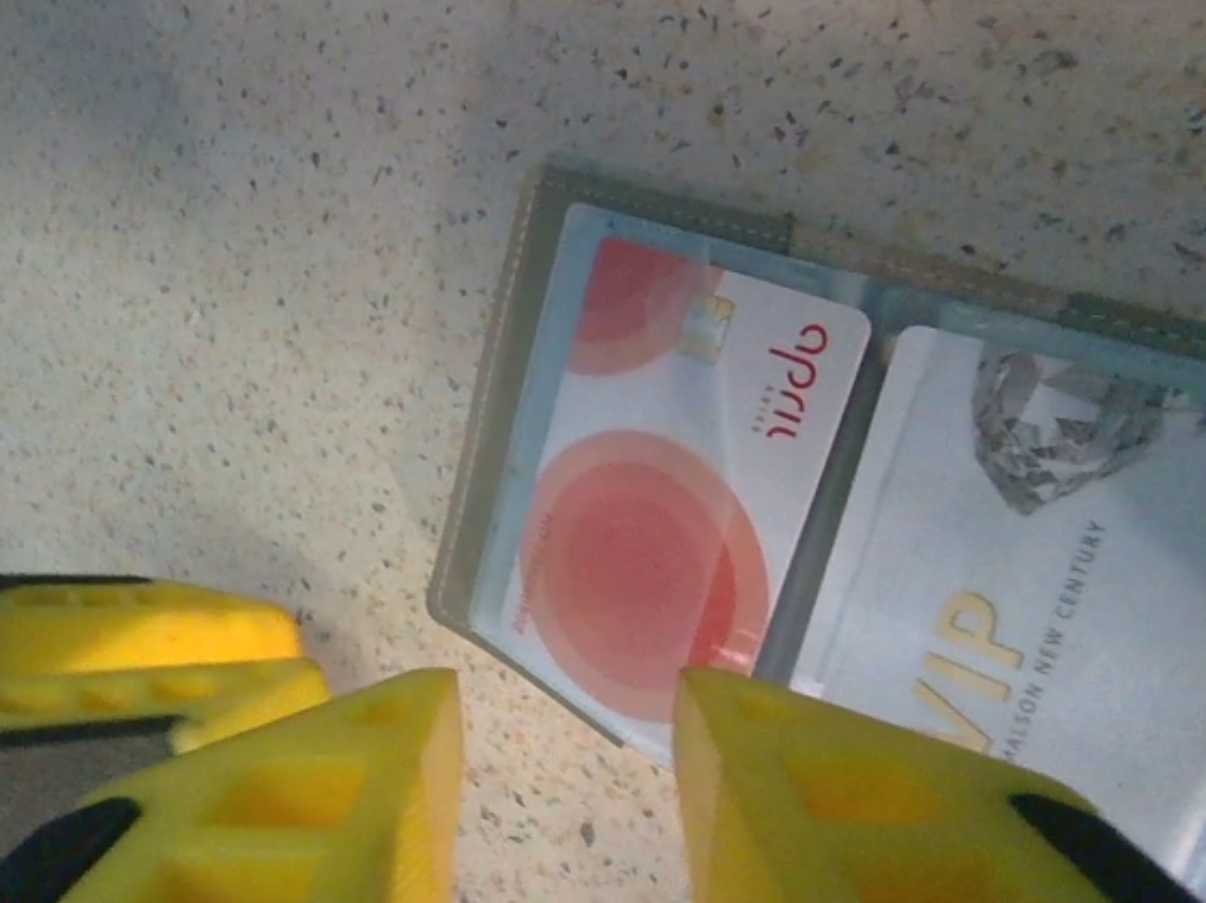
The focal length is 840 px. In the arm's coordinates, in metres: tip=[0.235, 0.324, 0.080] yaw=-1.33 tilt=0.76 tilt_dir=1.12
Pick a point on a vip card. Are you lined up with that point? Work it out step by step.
Vip card: pixel (1035, 627)
Spot straight below the gripper: (773, 603)
Error right in the image ~ 0.039 m
Error up in the image ~ 0.002 m
Image right, in the arm's axes = (cos(yaw), sin(yaw)) = (cos(-1.33), sin(-1.33)) = (0.238, -0.971)
Image up, in the arm's axes = (-sin(yaw), cos(yaw)) = (0.971, 0.238)
Move = error right * image right + error up * image up = 0.039 * (0.238, -0.971) + 0.002 * (0.971, 0.238) = (0.011, -0.037) m
New position = tip + move = (0.235, 0.324) + (0.011, -0.037) = (0.246, 0.287) m
Length of the move = sqrt(0.011**2 + (-0.037)**2) = 0.039 m
Lined up (within 0.02 m)? 0.039 >= 0.02, so no
